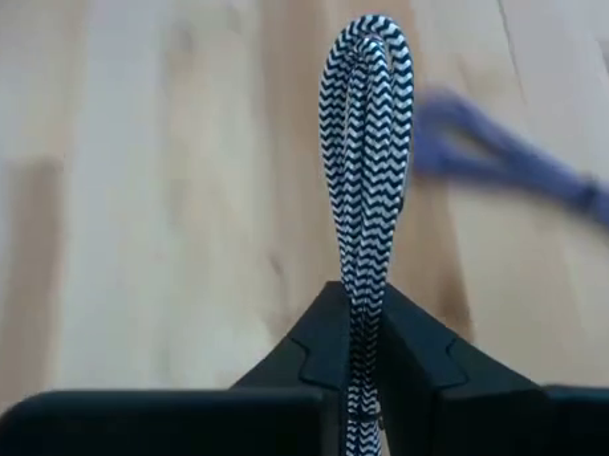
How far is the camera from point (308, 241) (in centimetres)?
19.3

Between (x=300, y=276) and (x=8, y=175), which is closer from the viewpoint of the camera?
(x=300, y=276)

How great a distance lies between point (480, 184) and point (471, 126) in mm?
27

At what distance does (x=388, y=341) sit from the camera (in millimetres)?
79

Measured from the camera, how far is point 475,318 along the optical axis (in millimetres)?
178

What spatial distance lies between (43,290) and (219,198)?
3.49 inches

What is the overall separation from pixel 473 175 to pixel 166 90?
0.157 metres

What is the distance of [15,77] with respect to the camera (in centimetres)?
23.1

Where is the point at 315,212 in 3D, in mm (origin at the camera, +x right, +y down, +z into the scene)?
(5, -7, 197)

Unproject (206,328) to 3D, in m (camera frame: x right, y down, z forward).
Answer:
(-0.042, 0.043, 0.185)

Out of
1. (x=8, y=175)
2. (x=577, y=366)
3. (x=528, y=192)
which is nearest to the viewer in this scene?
(x=577, y=366)

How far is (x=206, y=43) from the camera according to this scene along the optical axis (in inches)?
9.00

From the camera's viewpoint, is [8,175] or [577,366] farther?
[8,175]

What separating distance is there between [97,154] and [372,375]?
0.599 feet

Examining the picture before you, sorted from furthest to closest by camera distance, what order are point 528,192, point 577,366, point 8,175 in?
point 8,175, point 528,192, point 577,366

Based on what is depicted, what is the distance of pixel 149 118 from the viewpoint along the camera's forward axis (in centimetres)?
21.8

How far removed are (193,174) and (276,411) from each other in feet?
0.604

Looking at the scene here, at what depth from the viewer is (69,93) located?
0.226 meters

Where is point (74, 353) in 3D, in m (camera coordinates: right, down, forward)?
(-0.098, 0.054, 0.187)

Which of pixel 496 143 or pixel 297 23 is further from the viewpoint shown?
pixel 297 23

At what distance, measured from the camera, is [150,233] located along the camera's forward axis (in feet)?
0.656

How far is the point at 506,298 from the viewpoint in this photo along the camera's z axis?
0.587 feet

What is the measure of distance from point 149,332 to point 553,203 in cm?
18.8
